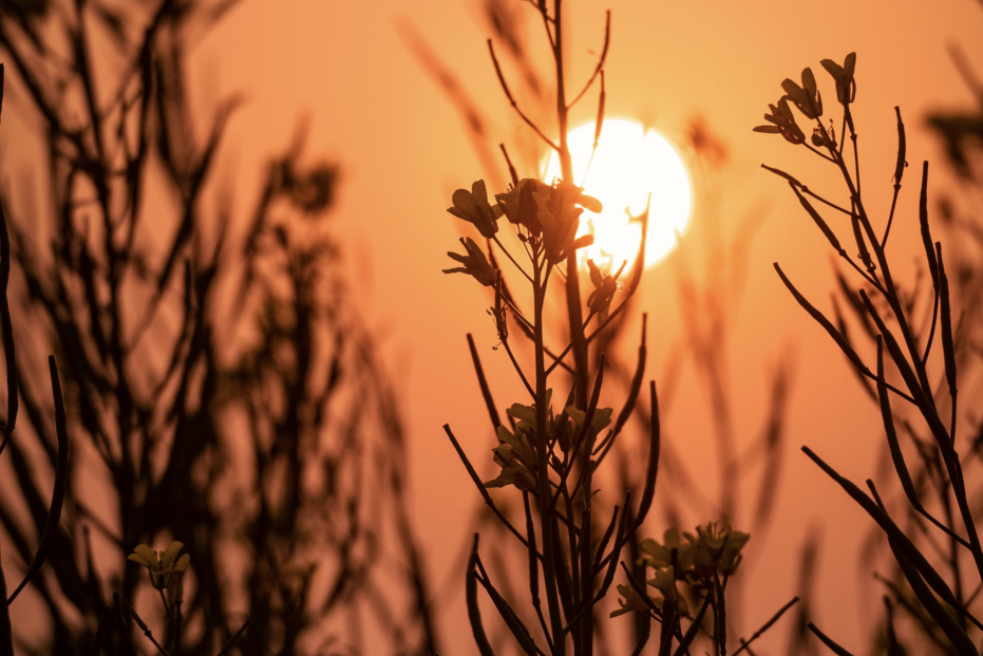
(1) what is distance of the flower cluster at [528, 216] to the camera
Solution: About 29.2 cm.
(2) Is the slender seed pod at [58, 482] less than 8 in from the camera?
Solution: No.
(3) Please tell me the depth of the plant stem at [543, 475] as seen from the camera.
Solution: About 28.0 cm.
